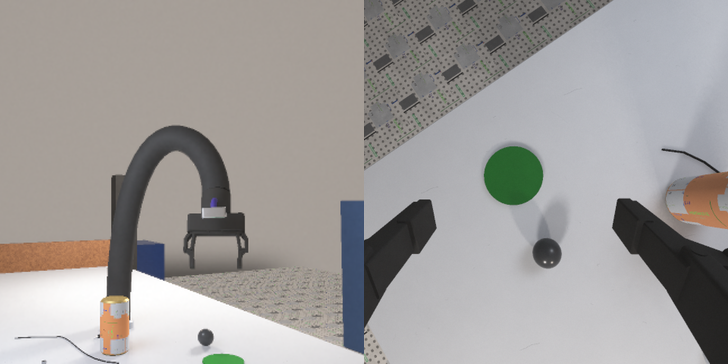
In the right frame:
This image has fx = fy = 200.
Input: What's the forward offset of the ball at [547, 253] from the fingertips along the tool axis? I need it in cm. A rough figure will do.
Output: 11
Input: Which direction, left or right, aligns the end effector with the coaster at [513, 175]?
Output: left
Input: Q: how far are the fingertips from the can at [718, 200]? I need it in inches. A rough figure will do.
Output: 9
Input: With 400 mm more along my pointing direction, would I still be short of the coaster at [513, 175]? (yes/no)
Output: no
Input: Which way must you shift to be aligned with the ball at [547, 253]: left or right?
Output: right
